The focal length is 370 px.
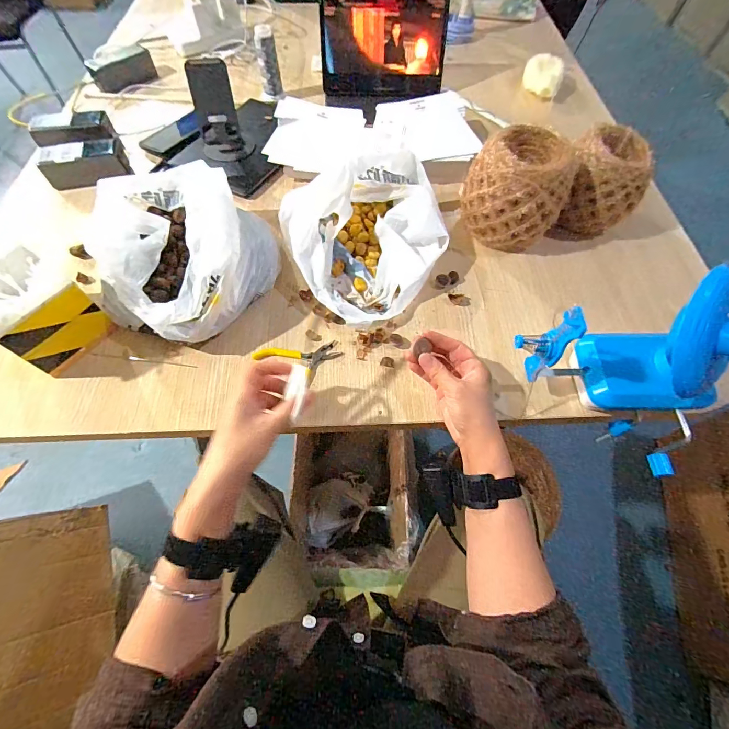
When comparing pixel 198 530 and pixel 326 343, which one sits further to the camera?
pixel 326 343

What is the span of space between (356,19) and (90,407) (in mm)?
888

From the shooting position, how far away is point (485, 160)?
54.0 cm

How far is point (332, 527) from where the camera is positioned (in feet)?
3.119

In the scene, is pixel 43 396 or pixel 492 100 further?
pixel 492 100

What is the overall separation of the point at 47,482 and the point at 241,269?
3.662ft

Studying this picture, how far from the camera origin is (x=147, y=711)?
286mm

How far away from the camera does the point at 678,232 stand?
0.643 m

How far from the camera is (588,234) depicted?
0.626 meters

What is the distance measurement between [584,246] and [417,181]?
0.311 metres

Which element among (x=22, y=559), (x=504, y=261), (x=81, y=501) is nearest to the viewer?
(x=504, y=261)

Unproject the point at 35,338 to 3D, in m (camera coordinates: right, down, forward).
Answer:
(-0.395, -0.032, 0.446)

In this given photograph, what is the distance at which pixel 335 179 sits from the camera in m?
0.542

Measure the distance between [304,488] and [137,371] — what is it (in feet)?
1.811

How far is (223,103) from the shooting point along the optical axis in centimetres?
64.9

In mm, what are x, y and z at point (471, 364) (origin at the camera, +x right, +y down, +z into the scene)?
(129, 0, 449)

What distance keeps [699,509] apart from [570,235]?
91.3cm

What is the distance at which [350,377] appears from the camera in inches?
19.85

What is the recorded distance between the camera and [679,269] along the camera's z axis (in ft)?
1.987

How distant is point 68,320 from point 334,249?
0.368 metres

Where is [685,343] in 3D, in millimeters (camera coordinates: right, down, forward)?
(349, -22, 404)

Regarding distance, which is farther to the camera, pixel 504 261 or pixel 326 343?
pixel 504 261

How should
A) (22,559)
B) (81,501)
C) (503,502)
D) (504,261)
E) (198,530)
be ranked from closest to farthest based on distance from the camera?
1. (198,530)
2. (503,502)
3. (504,261)
4. (22,559)
5. (81,501)
